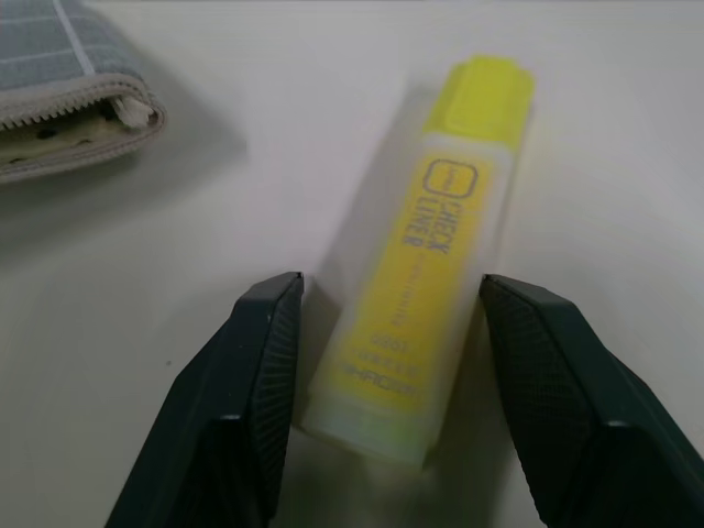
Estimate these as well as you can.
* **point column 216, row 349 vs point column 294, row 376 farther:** point column 294, row 376
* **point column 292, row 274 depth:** 10.0 cm
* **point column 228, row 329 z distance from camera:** 7.2 cm
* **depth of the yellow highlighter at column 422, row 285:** 9.2 cm
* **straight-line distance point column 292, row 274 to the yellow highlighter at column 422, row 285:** 3.0 cm
